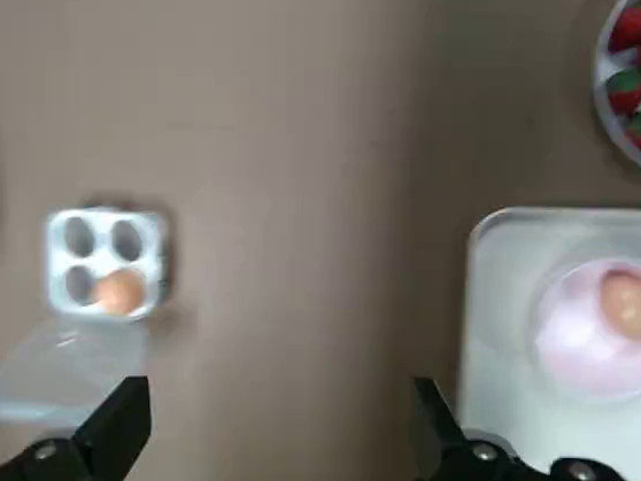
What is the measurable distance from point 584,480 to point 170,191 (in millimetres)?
401

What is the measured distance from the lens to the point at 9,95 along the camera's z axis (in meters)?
0.422

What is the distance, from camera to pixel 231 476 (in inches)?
18.22

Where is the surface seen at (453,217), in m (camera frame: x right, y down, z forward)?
(0.121, -0.021, 0.411)

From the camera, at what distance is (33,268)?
0.446 metres

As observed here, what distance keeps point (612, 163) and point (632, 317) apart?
0.444 ft

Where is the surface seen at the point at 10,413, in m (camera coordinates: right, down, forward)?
(-0.228, 0.128, 0.319)

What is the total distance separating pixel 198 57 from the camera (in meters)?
0.406

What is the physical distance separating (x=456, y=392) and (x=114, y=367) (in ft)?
1.034

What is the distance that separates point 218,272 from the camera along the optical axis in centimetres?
43.3

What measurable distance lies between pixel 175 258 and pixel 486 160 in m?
0.306

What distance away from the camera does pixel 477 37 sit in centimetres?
38.8

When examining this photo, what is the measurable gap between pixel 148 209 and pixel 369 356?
25.8 cm

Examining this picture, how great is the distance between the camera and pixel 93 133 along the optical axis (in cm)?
42.2

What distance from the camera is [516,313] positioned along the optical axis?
41.7cm

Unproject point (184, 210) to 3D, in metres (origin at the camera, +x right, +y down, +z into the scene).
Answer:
(-0.132, -0.029, 0.426)

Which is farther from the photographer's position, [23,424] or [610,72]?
[23,424]

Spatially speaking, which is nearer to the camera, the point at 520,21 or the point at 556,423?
the point at 520,21

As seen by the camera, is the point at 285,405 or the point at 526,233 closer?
the point at 526,233

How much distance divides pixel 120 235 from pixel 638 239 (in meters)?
0.474

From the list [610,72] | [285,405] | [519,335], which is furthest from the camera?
[285,405]

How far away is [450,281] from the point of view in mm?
419

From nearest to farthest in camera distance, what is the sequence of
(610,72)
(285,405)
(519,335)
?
(610,72) < (519,335) < (285,405)
